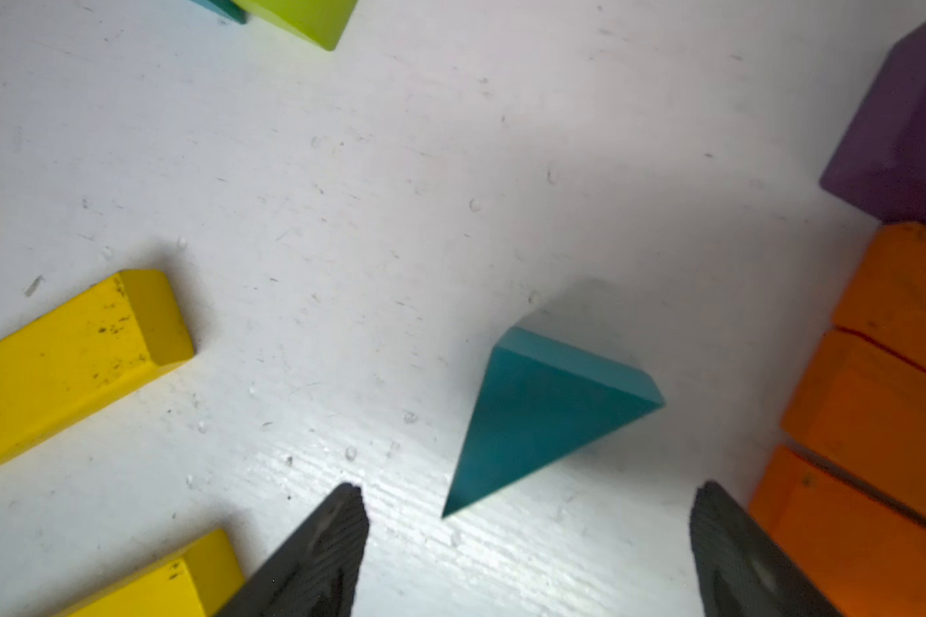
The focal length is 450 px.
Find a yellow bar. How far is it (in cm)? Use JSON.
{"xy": [110, 341], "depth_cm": 12.9}
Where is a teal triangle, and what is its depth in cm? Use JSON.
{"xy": [560, 396], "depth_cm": 10.3}
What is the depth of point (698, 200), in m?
0.13
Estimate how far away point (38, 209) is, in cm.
15.0
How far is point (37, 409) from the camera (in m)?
0.13
